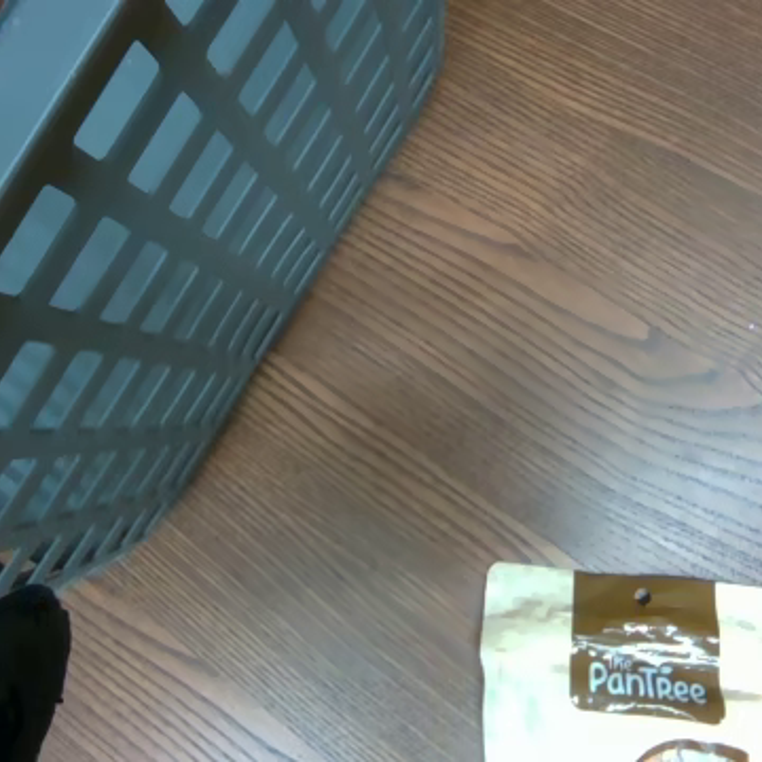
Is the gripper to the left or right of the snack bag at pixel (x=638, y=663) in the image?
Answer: Left.
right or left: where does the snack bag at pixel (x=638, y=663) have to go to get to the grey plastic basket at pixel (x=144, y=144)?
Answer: Left.
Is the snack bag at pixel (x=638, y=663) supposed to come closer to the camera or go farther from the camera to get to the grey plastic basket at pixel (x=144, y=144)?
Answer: Closer.
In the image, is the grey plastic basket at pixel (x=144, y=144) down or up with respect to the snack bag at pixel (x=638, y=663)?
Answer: Up.
